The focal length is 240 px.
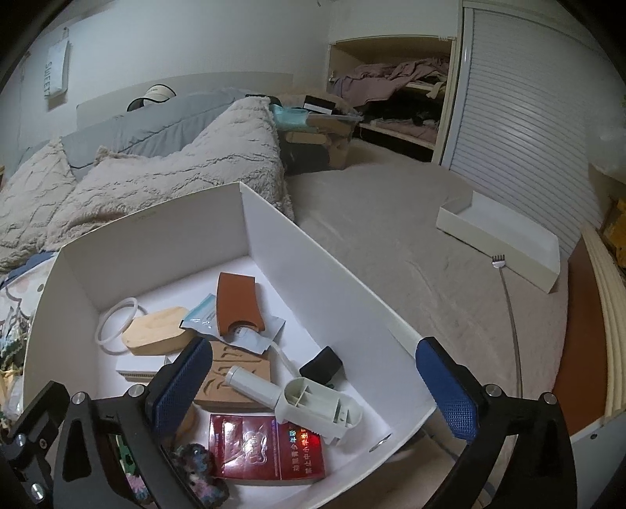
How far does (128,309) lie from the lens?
0.821 ft

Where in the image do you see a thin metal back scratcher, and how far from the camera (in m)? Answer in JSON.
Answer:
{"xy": [509, 298], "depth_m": 0.317}

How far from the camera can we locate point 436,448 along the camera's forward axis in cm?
15.4

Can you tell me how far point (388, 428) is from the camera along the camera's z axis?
0.174 meters

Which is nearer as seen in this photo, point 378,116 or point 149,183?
point 149,183

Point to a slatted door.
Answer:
(520,118)

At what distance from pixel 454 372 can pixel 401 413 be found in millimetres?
106

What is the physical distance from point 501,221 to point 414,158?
1.766 ft

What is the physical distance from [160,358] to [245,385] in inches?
4.00

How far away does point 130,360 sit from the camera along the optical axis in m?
0.183

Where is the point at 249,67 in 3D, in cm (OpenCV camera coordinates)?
(-33.6, -102.6, 87.4)

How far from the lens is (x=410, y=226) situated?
1.579ft

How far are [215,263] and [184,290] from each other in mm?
62

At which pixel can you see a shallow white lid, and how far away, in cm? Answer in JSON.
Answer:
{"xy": [505, 243], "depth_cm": 37.1}

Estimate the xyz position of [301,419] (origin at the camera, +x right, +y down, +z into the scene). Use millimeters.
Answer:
(-9, 102, 143)

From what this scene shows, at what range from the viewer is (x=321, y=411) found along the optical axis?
0.515ft

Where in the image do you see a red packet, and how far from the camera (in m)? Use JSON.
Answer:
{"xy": [266, 450], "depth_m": 0.140}

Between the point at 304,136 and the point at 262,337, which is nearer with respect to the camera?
the point at 262,337

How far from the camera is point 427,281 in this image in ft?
1.146

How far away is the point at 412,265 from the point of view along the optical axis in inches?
14.95

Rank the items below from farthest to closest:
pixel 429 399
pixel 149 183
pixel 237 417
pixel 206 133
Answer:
pixel 206 133 > pixel 149 183 > pixel 237 417 > pixel 429 399
